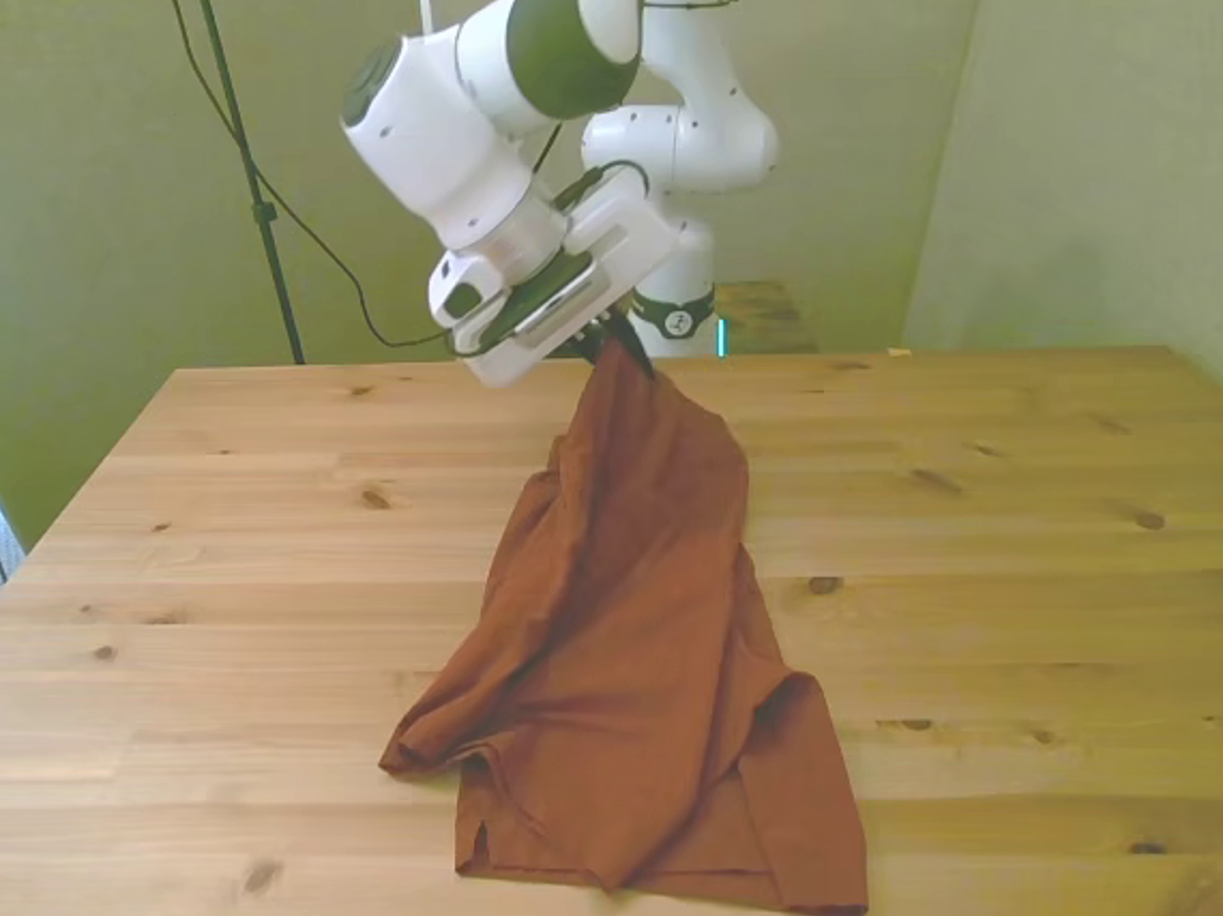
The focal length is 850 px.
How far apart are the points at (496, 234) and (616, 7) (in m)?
0.17
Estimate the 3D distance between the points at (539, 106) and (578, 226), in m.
0.10
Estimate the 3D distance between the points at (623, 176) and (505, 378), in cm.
19.0
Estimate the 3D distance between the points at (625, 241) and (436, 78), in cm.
18.7
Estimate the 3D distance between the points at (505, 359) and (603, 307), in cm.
9.2
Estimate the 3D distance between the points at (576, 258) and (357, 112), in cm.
19.6
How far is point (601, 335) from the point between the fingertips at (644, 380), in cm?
6.6
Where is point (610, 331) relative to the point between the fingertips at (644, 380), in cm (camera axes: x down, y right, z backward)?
-3.9, -3.4, 4.8
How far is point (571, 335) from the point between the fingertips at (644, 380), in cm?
9.2
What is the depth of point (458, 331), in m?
0.68
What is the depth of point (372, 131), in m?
0.57
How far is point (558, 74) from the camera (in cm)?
56.0
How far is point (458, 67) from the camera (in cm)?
61.6
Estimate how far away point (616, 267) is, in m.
0.68
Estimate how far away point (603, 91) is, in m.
0.58
